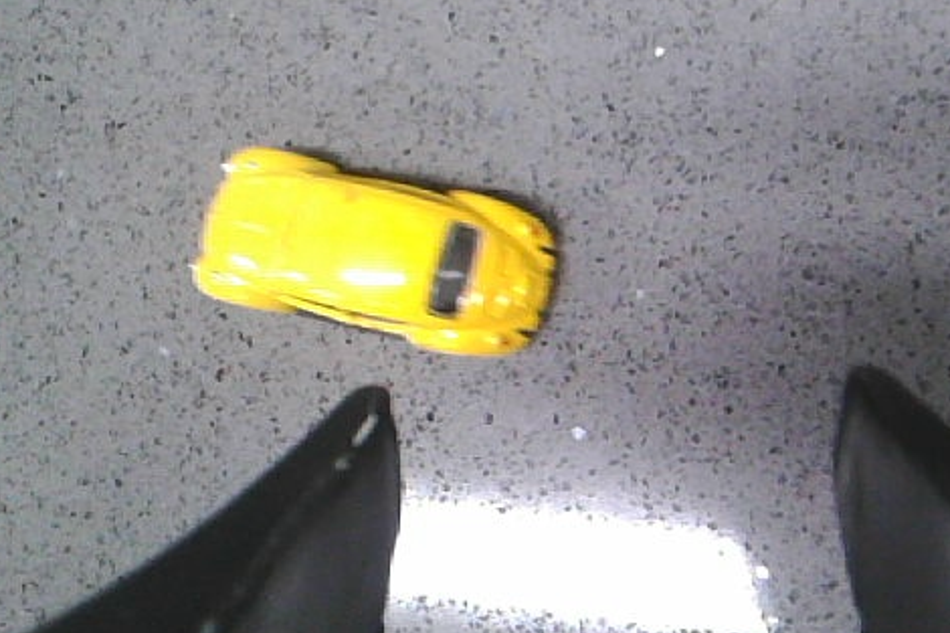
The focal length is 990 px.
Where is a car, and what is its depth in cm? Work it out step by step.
Pixel: (447, 269)
Endpoints: (207, 213), (549, 293)
Apparent span = sqrt((549 - 207)^2 + (293 - 213)^2) = 351 px
Actual span: about 9.9 cm
Distance from the camera = focal length * actual span / apparent span = 990 * 9.9 / 351 = 27.9 cm
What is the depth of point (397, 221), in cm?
27.4
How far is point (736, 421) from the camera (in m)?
0.283
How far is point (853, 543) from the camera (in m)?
0.108
